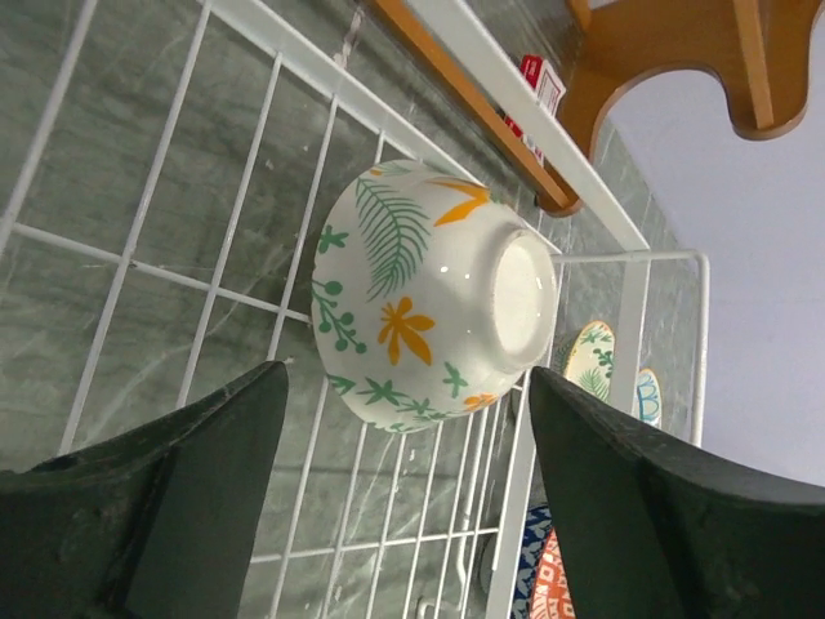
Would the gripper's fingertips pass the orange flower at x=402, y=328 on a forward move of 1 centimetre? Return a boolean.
false

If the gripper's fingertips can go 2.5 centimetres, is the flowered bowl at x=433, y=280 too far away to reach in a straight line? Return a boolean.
true

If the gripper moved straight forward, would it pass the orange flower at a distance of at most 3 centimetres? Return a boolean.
true

